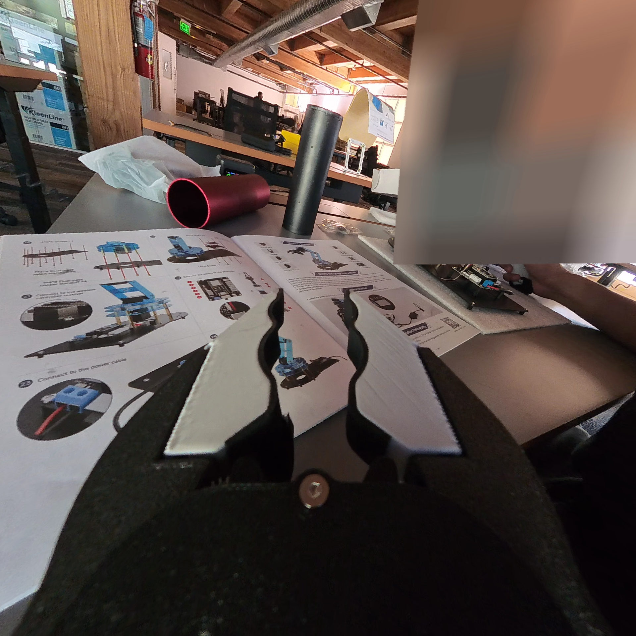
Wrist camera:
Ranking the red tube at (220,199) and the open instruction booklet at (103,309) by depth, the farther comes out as the red tube.
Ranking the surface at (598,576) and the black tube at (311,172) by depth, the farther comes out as the black tube at (311,172).
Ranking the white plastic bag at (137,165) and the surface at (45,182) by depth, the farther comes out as the surface at (45,182).
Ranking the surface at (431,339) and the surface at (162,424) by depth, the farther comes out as the surface at (431,339).
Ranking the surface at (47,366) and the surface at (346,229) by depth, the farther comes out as the surface at (346,229).
